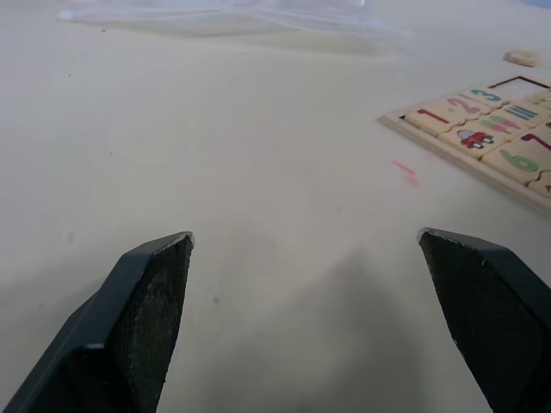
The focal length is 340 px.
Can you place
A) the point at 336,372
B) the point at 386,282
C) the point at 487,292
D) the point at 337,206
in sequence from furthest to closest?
the point at 337,206, the point at 386,282, the point at 336,372, the point at 487,292

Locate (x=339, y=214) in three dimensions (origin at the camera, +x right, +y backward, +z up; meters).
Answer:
(0.027, -0.147, -0.003)

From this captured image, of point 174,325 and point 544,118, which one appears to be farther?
point 544,118

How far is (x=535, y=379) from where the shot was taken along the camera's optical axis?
0.060 m

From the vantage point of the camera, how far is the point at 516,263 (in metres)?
0.070

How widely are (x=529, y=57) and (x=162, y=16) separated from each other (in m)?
0.388

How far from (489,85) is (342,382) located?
0.973 feet

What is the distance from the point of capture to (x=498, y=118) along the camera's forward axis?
229 millimetres

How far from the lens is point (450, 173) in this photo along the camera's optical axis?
0.181 meters

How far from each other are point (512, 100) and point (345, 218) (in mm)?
212

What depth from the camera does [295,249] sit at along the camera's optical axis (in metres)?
0.129

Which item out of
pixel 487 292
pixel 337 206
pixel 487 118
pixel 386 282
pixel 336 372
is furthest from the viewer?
pixel 487 118

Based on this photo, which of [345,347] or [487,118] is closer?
[345,347]

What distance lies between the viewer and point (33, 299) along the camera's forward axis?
10.3 cm

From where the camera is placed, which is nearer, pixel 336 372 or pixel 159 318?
pixel 159 318

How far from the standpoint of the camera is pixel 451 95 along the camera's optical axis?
25.1cm

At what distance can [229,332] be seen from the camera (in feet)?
0.336

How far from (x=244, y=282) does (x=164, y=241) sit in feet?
0.127

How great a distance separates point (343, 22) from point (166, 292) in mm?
312

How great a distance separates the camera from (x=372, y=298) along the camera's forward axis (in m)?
0.117

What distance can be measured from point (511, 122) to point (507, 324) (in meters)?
0.214

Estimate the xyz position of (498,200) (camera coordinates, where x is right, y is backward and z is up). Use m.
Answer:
(0.112, -0.168, 0.004)

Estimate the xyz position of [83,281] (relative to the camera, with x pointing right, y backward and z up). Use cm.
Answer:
(-6.3, -10.9, -2.4)
